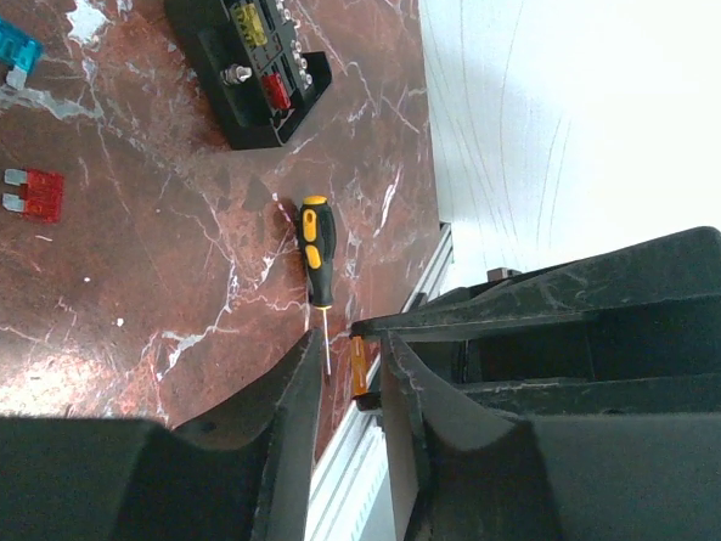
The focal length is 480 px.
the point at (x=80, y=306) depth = 7.4 in
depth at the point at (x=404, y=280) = 22.8 in
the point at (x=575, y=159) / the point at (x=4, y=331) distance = 28.2 in
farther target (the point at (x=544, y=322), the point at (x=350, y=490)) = The point at (x=350, y=490)
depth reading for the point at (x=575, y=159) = 27.5 in
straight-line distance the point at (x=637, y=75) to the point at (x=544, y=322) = 24.3 in
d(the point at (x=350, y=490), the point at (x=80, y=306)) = 13.2 in
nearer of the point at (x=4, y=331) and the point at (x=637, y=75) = The point at (x=4, y=331)
